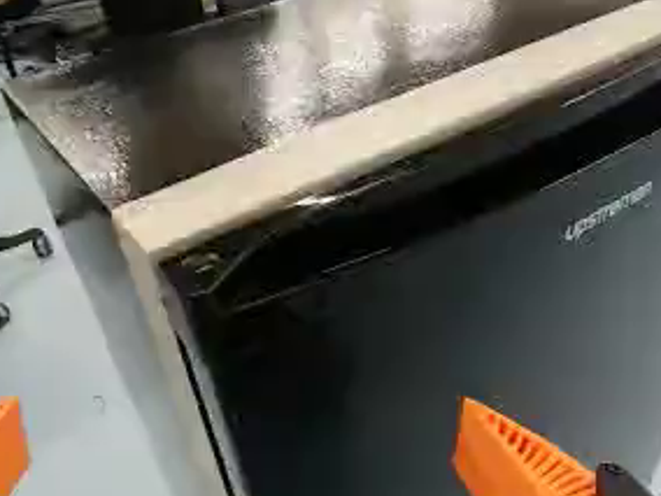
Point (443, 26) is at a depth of 43.3 cm.
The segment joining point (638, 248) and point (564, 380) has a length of 9.6 cm.
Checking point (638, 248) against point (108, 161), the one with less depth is point (108, 161).
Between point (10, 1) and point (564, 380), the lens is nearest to point (564, 380).
